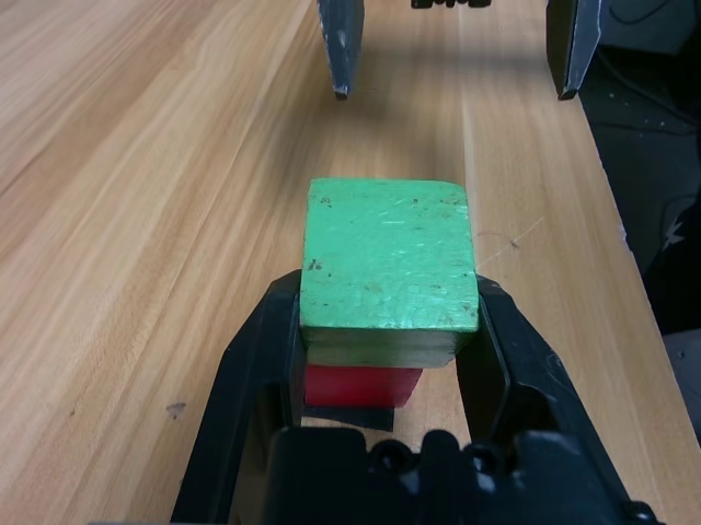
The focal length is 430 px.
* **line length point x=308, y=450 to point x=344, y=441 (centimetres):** 0.5
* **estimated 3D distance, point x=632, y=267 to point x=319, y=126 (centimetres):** 19.9
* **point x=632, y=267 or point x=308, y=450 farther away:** point x=632, y=267
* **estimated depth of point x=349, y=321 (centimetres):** 8.8
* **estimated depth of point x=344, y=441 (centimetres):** 6.2
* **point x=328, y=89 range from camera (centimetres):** 30.9
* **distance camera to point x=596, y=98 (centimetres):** 163.1
